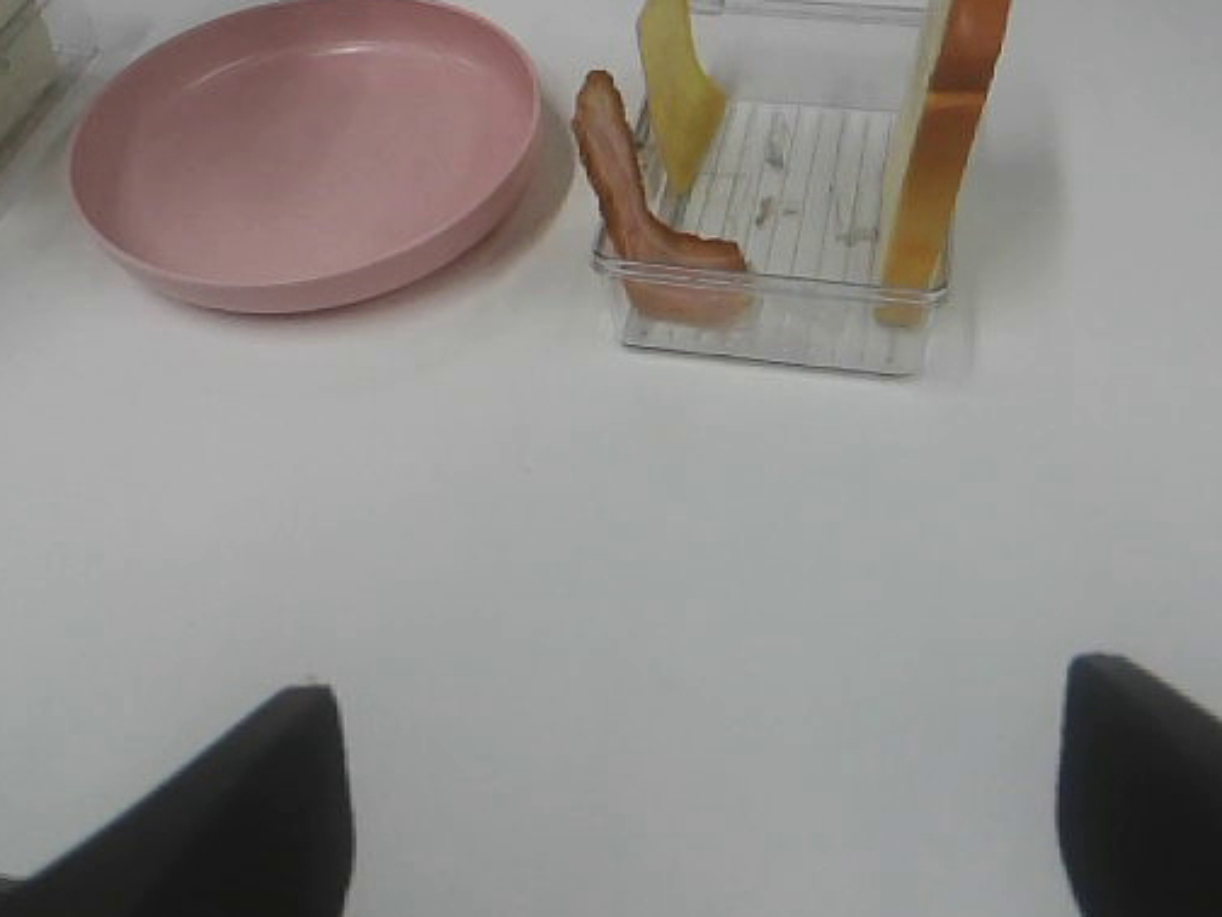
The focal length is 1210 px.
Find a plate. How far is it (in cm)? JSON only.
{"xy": [306, 154], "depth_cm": 55.8}
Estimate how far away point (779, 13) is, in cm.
55.3
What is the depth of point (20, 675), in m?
0.398
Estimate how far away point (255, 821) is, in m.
0.096
